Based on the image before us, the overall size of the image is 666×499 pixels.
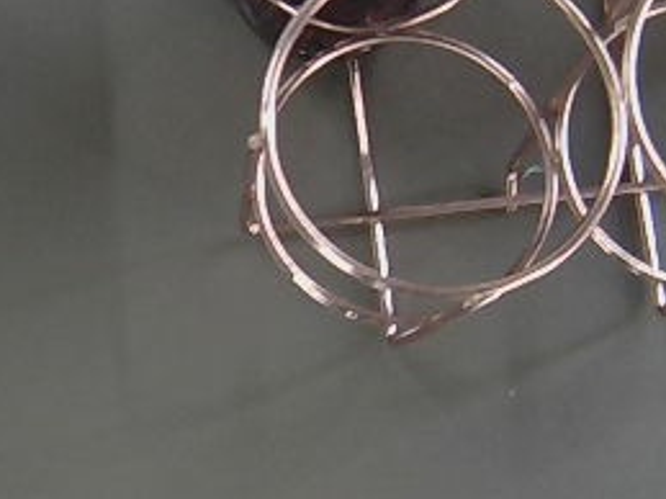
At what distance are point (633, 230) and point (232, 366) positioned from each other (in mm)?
142

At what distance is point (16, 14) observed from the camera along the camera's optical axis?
41.2 cm

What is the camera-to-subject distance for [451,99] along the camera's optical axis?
42.4 cm

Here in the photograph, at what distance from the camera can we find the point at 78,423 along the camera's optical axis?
0.390 meters

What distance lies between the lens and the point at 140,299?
400mm

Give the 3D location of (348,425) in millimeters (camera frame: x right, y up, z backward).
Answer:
(5, -59, -401)

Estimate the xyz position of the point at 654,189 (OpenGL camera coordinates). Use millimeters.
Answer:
(105, 19, -420)

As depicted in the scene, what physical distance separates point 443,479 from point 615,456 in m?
0.057

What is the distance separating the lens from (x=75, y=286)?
0.398m

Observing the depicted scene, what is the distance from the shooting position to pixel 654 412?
413 mm

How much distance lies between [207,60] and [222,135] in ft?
0.088

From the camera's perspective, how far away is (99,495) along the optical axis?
1.269 feet

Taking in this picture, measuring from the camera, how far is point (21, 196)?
40.1cm

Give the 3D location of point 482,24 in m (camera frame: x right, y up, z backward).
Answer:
(0.050, 0.076, -0.430)

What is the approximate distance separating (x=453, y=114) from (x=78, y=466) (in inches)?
6.88

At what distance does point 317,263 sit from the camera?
409mm

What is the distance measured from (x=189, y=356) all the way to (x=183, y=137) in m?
0.075

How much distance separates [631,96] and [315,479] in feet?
0.534
